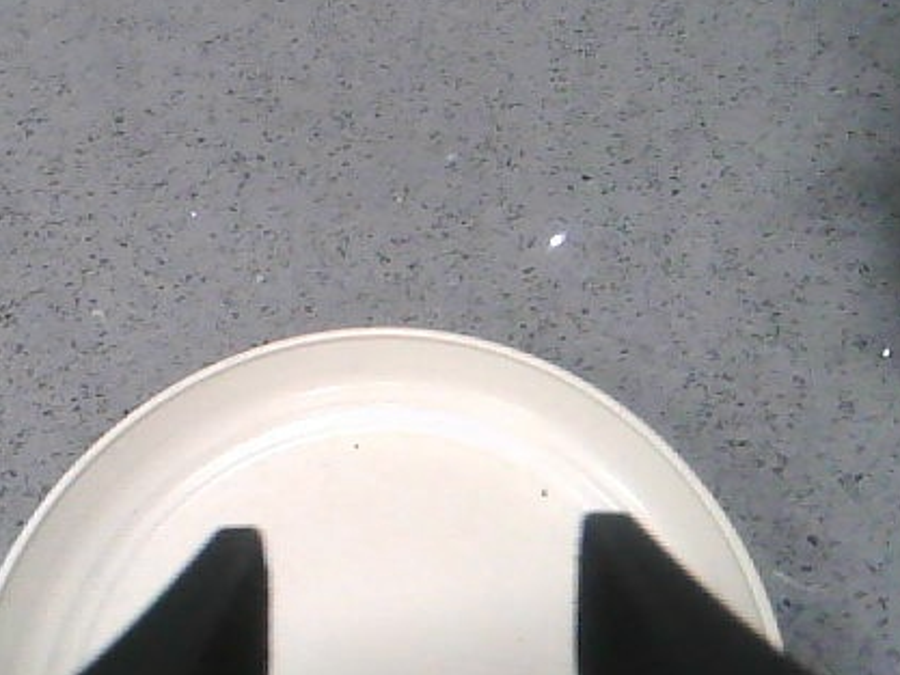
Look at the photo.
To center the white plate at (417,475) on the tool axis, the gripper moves 0.2 centimeters to the right and 8.1 centimeters down.
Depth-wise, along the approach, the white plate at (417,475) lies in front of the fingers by 16.8 centimeters.
